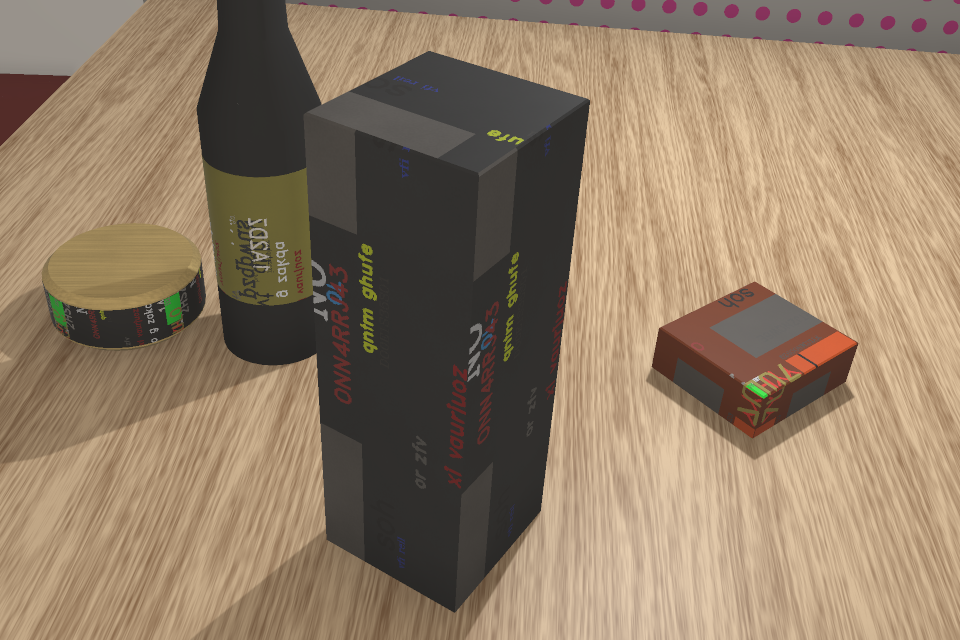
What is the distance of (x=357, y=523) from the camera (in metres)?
0.44

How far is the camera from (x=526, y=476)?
450 mm

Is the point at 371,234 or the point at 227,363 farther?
the point at 227,363

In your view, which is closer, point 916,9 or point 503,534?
point 503,534

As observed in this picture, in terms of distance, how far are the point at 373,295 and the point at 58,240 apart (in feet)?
1.21

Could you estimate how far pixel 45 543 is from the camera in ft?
1.49

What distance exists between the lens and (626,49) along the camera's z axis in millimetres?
964

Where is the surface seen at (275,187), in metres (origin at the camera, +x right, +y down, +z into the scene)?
(-0.099, -0.064, 0.501)

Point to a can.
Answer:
(124, 286)

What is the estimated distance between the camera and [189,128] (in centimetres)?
78.8

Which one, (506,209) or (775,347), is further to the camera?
(775,347)

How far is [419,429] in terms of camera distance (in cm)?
38.9

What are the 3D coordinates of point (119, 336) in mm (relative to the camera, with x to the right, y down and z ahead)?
(-193, 9, 556)

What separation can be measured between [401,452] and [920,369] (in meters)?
0.34

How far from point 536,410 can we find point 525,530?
0.243ft

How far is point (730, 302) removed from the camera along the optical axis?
583 mm

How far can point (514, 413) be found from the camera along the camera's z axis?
0.41 metres

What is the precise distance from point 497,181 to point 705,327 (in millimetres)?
269
